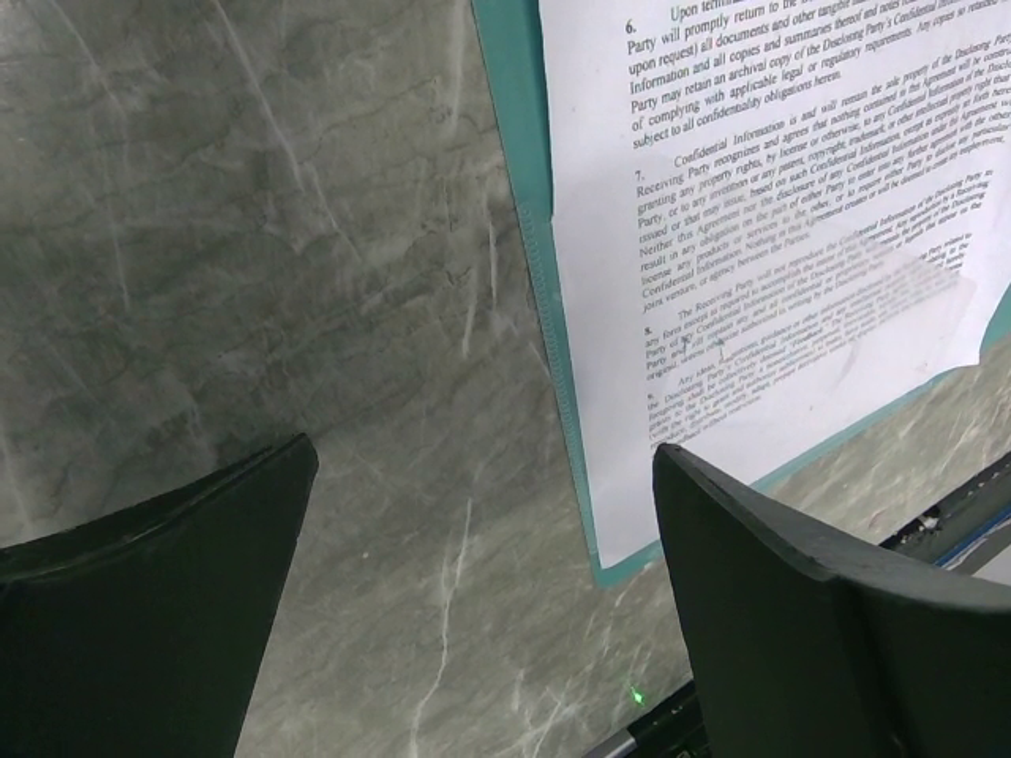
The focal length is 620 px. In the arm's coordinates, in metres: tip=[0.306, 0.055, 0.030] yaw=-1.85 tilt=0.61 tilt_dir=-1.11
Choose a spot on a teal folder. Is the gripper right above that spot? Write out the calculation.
Teal folder: at (507, 22)
Spot straight below the gripper: (443, 413)
Offset right in the image ≈ 0.016 m
Offset up in the image ≈ 0.092 m
Image right, in the arm's axes = (cos(yaw), sin(yaw)) = (cos(-1.85), sin(-1.85)) = (-0.276, -0.961)
Image up, in the arm's axes = (-sin(yaw), cos(yaw)) = (0.961, -0.276)
Move = offset right * image right + offset up * image up = 0.016 * (-0.276, -0.961) + 0.092 * (0.961, -0.276) = (0.084, -0.041) m
New position = tip + move = (0.306, 0.055) + (0.084, -0.041) = (0.390, 0.014) m
Distance to move = sqrt(0.084^2 + (-0.041)^2) = 0.093 m
Lined up (within 0.02 m)? 0.093 >= 0.02, so no
